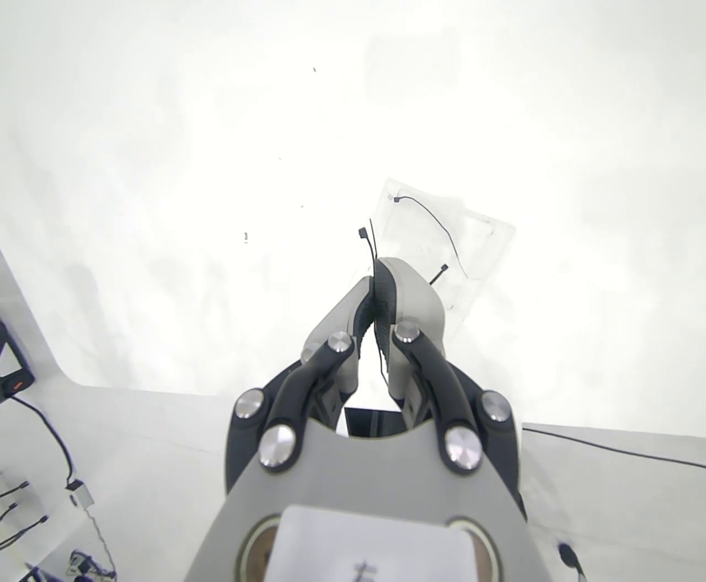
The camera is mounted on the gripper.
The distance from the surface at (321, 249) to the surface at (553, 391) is 248 mm.
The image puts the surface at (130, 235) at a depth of 307 mm.
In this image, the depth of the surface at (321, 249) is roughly 244 mm.
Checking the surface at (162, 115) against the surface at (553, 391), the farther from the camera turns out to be the surface at (162, 115).
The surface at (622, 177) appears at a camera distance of 169 mm.
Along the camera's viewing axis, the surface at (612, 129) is 164 mm out.
